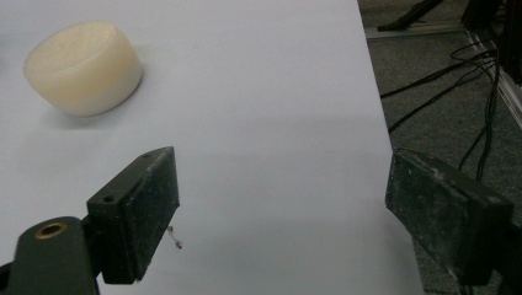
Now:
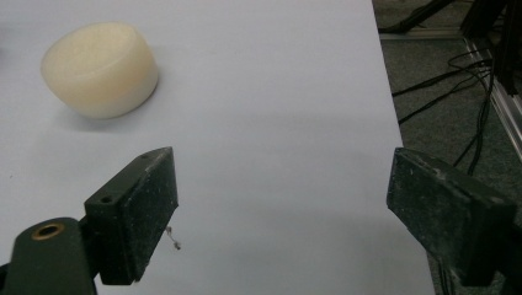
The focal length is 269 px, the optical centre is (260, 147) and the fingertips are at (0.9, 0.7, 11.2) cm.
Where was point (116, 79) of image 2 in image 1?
[95, 74]
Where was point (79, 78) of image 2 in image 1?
[58, 74]
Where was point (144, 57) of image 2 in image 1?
[124, 51]
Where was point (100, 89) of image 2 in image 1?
[79, 84]
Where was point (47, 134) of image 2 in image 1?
[34, 134]
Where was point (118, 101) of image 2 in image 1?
[99, 97]
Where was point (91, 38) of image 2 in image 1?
[72, 37]
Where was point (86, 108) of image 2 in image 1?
[69, 106]
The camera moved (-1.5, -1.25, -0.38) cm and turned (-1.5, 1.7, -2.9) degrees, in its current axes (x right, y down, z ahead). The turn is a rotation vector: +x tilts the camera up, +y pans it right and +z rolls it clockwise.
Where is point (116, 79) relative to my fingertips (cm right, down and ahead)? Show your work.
Match in image 1: (95, 74)
Lens distortion: small
With the camera's turn undone = (95, 74) rotated by (1.5, -1.7, 2.9) degrees = (87, 56)
Parallax in x = 87 − 116 = -29 px
Pixels from centre = 87 − 260 = -173 px
Depth = (focal length × move right − pixels from centre × move ahead) ÷ parallax = (269 × (-1.5) − (-173) × (-0.38)) ÷ (-29) = (-403.5 − 65.74) ÷ (-29) = -469.24 ÷ (-29) = 16.2 cm
Right of the camera ≈ -8.8 cm
Down from the camera ≈ -4.2 cm
From the fingertips = (right, down, depth) − fingertips = (-8.8, -4.2, 16.2) − (0.9, 0.7, 11.2) = (-9.7, -4.9, 5.0) cm
Is that point where the fingertips would close? no
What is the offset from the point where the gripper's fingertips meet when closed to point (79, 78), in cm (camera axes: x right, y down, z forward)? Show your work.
Match in image 1: (58, 74)
Lens distortion: small
With the camera's turn undone = (58, 74) rotated by (1.5, -1.7, 2.9) degrees = (48, 54)
Parallax in x = 48 − 79 = -31 px
Pixels from centre = 48 − 260 = -212 px
Depth = (focal length × move right − pixels from centre × move ahead) ÷ parallax = (269 × (-1.5) − (-212) × (-0.38)) ÷ (-31) = (-403.5 − 80.56) ÷ (-31) = -484.06 ÷ (-31) = 15.6 cm
Right of the camera = (x − centre x) × depth ÷ focal length = (79 − 260) × 15.6 ÷ 269 = -10.5 cm
Down from the camera = (y − centre y) × depth ÷ focal length = (78 − 147) × 15.6 ÷ 269 = -4.0 cm
From the fingertips = (right, down, depth) − fingertips = (-10.5, -4.0, 15.6) − (0.9, 0.7, 11.2) = (-11.4, -4.7, 4.4) cm
Is that point where the fingertips would close? no
